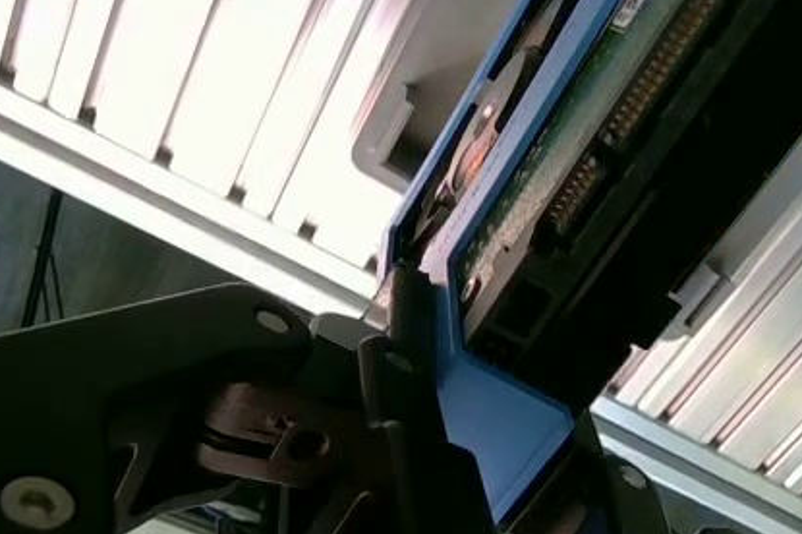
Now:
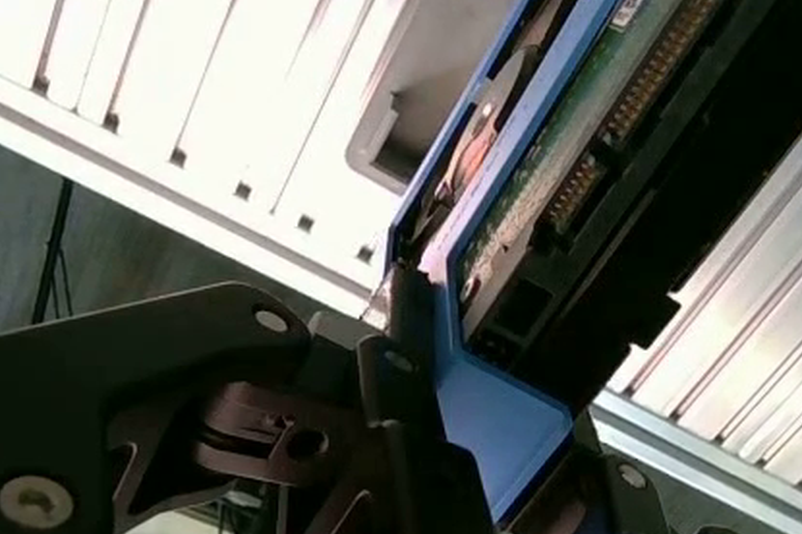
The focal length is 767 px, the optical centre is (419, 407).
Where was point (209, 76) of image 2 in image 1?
[197, 65]
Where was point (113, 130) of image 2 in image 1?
[88, 126]
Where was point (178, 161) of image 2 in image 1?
[163, 161]
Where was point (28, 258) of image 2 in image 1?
[18, 262]
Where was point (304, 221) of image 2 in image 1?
[305, 228]
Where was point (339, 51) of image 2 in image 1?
[345, 37]
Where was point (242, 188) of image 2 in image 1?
[236, 192]
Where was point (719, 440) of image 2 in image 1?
[763, 469]
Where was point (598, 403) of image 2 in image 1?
[629, 429]
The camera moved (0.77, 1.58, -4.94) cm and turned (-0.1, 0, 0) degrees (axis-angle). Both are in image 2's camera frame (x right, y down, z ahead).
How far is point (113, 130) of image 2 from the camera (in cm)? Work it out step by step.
In image 1: (88, 126)
Lens distortion: small
With the camera's turn undone = (88, 126) rotated by (0.1, 0, 0) degrees = (88, 124)
Disparity in x = 88 - 113 = -25 px
Pixels from centre = 88 - 419 = -331 px
Depth = (focal length * move right - pixels from centre * move ahead) / disparity = (767 * 0.77 - (-331) * (-4.94)) / (-25) = (590.59 - 1635.14) / (-25) = -1044.55 / (-25) = 41.8 cm
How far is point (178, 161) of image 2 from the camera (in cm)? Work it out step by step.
In image 1: (163, 161)
Lens distortion: small
With the camera's turn undone = (163, 161) rotated by (0.1, 0, 0) degrees = (163, 160)
Disparity in x = 163 - 178 = -15 px
Pixels from centre = 163 - 419 = -256 px
Depth = (focal length * move right - pixels from centre * move ahead) / disparity = (767 * 0.77 - (-256) * (-4.94)) / (-15) = (590.59 - 1264.64) / (-15) = -674.05 / (-15) = 44.9 cm
